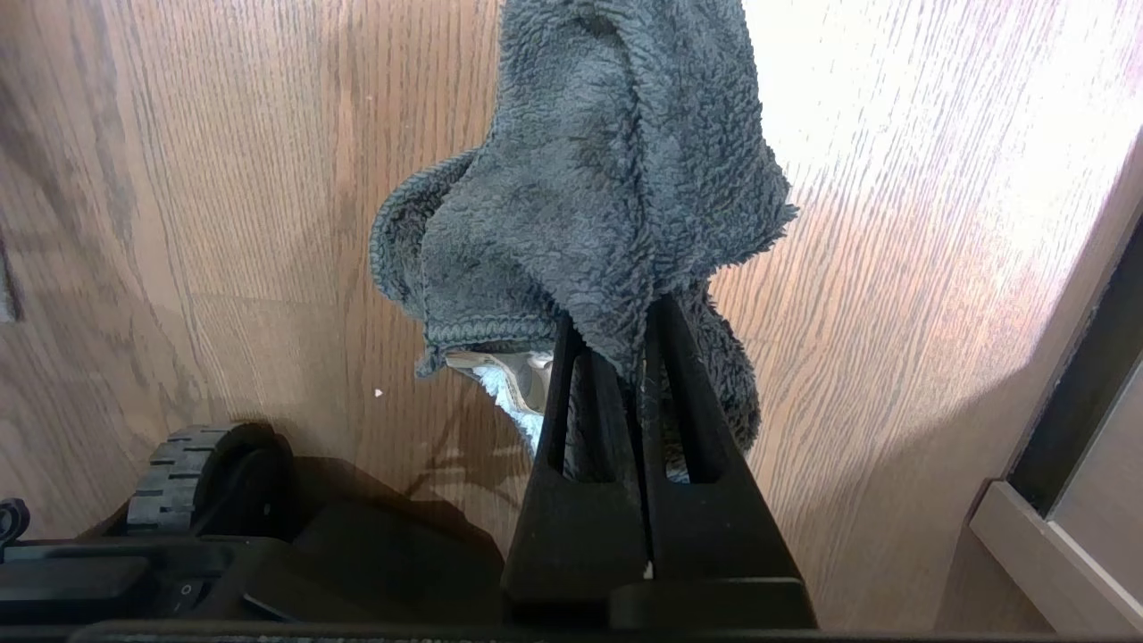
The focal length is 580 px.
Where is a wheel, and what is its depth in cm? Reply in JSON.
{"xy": [200, 452], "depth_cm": 46.1}
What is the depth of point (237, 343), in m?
0.51
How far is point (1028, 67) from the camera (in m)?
0.39
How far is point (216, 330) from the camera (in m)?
0.51
